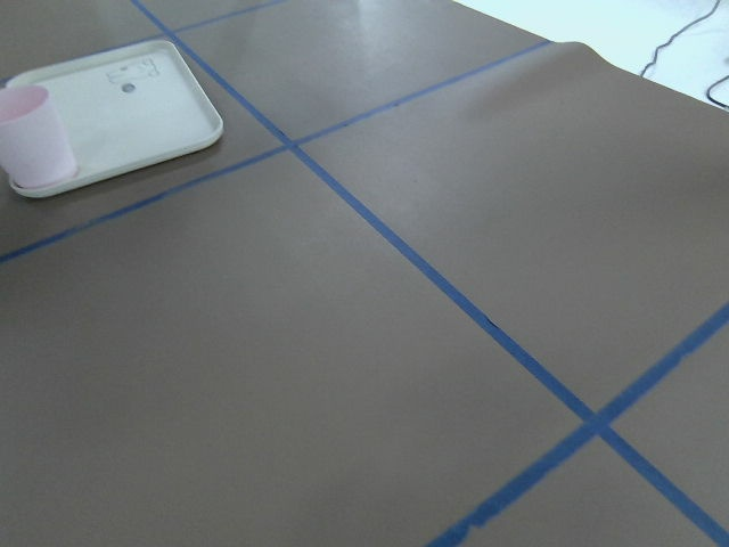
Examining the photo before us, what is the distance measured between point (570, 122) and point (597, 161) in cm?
7.4

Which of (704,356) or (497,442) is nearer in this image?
(497,442)

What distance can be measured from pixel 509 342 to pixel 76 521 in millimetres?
292

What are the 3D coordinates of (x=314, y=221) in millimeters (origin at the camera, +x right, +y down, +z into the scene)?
(-46, -45, 477)

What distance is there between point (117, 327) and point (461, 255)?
0.277m

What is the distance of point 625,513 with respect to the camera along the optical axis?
287 millimetres

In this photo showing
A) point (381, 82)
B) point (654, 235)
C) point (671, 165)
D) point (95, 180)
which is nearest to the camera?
point (654, 235)

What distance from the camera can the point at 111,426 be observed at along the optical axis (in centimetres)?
34.4

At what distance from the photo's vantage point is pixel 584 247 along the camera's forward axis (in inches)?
17.02

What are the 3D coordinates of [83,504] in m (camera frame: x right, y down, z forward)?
(-0.166, 0.137, 0.308)

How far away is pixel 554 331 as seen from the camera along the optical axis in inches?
14.78

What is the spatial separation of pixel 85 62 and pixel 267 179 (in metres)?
0.416

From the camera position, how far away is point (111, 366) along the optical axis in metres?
0.377

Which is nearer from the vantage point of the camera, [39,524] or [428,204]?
[39,524]

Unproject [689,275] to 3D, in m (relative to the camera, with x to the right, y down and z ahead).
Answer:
(0.249, 0.003, 0.404)

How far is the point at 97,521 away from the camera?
0.301m

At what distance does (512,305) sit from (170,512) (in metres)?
0.265

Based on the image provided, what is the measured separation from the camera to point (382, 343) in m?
0.377

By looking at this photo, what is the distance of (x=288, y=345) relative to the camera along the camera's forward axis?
0.381m

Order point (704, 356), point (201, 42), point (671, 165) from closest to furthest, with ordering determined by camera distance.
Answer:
point (704, 356), point (671, 165), point (201, 42)

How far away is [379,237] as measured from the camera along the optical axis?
1.499 ft

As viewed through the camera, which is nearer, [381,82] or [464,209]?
[464,209]

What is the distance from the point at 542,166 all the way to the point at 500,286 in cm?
16.9
